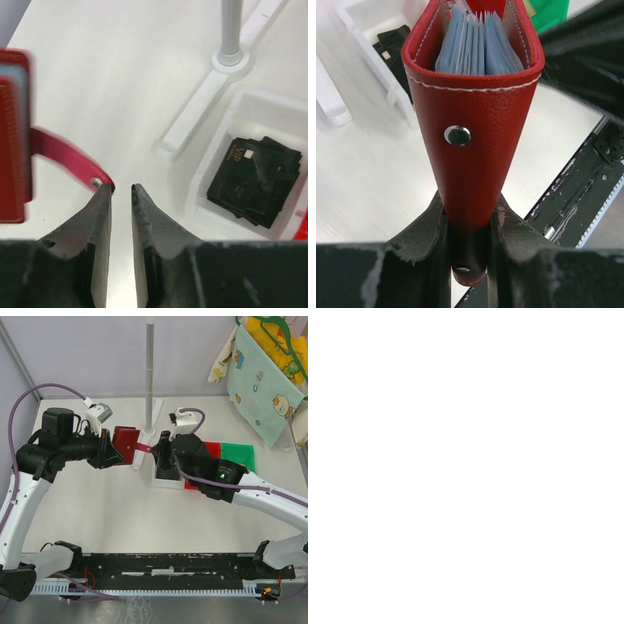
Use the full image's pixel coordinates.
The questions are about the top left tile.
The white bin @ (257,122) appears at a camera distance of 42.4 cm.
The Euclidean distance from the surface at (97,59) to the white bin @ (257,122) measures 31.7 cm.
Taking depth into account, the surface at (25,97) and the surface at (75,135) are 39.2 cm apart.
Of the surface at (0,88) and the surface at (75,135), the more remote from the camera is the surface at (75,135).
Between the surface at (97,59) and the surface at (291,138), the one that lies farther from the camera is the surface at (97,59).
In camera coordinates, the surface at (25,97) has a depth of 12.8 cm.
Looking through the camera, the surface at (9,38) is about 68.7 cm away.
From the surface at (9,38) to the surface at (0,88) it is 70.0 cm.
